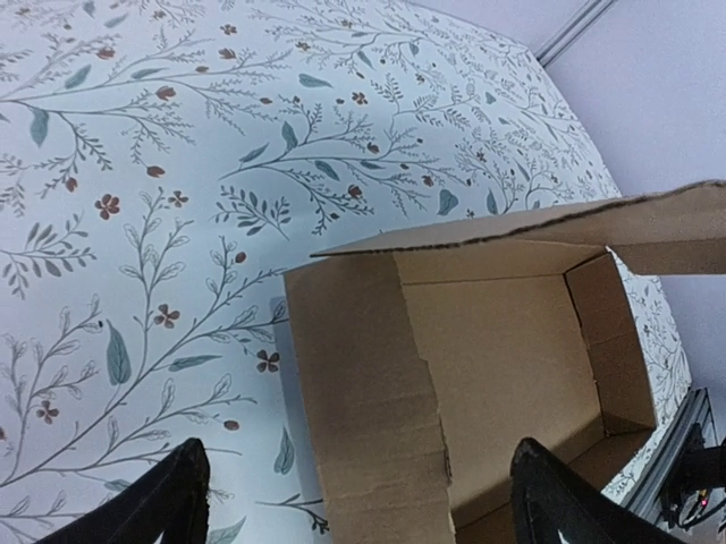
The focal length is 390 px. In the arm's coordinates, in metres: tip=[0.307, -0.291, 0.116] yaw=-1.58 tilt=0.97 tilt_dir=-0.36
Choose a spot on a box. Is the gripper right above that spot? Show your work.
Box: at (455, 340)
Going straight down, the gripper lands at: (262, 449)
Offset right in the image ≈ 0.135 m
Offset up in the image ≈ 0.078 m
Image right, in the arm's axes = (cos(yaw), sin(yaw)) = (cos(-1.58), sin(-1.58)) = (-0.009, -1.000)
Image up, in the arm's axes = (-sin(yaw), cos(yaw)) = (1.000, -0.009)
Move = offset right * image right + offset up * image up = 0.135 * (-0.009, -1.000) + 0.078 * (1.000, -0.009) = (0.077, -0.136) m
New position = tip + move = (0.307, -0.291) + (0.077, -0.136) = (0.384, -0.427) m
Length of the move = sqrt(0.077^2 + (-0.136)^2) = 0.156 m
Lined up (within 0.02 m)? 0.156 >= 0.02, so no
